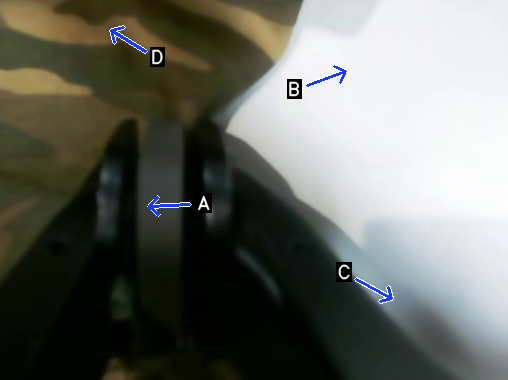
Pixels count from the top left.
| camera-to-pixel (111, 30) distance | 0.112 m |
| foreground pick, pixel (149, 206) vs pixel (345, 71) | Pixel (149, 206) |
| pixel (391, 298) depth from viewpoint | 0.117 m |
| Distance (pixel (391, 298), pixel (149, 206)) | 0.057 m |
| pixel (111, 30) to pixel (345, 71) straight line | 0.048 m |
